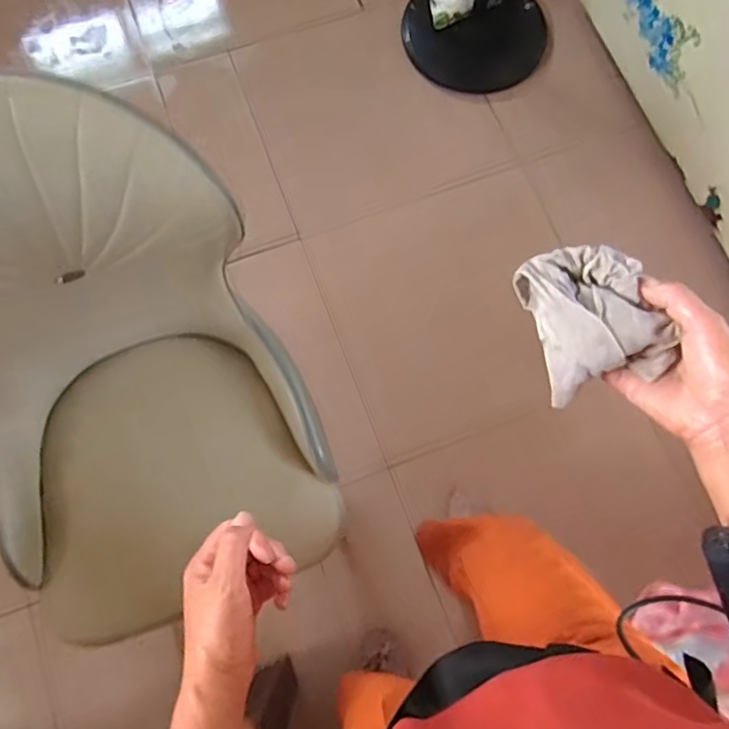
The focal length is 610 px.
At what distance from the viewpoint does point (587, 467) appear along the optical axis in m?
1.660

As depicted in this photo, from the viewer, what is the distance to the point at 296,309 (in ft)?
4.723

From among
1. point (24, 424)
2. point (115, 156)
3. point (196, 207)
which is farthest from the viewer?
point (24, 424)

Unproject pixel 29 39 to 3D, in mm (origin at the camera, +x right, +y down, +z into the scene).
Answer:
(-979, -949, 1788)

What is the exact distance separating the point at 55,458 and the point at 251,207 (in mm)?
959

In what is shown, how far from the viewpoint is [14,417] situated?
88.8cm

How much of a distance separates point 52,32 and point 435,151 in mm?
1137

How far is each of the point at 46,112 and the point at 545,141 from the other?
139.0 cm

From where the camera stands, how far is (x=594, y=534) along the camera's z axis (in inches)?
66.42

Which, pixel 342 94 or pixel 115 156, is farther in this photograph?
pixel 342 94

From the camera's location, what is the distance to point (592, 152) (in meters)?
1.627

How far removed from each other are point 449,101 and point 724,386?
4.861 ft

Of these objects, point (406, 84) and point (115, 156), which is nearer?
point (115, 156)

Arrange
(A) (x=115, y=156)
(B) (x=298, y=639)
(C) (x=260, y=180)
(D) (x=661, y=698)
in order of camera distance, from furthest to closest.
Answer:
(C) (x=260, y=180) → (B) (x=298, y=639) → (A) (x=115, y=156) → (D) (x=661, y=698)

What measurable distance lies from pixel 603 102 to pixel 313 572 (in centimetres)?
143.3

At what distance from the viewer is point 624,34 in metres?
1.583

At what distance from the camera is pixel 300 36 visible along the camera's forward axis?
1.731m

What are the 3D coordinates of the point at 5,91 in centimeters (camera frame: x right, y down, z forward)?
(-34.1, -25.9, 58.2)

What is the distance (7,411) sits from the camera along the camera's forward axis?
87.8 centimetres

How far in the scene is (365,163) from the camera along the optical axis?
1.842 metres

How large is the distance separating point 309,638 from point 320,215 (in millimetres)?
1218

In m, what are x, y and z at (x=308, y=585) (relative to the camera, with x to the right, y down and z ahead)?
(-0.122, 0.479, 1.327)

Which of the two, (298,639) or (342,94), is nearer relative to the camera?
(298,639)
